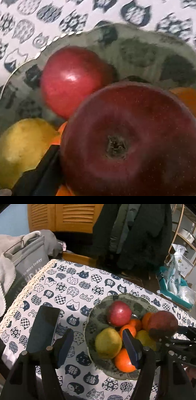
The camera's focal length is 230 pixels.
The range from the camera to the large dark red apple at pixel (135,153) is 0.08 m.
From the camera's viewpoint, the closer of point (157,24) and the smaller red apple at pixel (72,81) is the smaller red apple at pixel (72,81).
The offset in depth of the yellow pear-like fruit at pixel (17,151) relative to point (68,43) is -0.07 m.
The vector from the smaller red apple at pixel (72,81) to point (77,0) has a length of 0.17 m.
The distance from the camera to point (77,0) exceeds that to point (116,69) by 0.05 m.
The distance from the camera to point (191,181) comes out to 0.08 m.
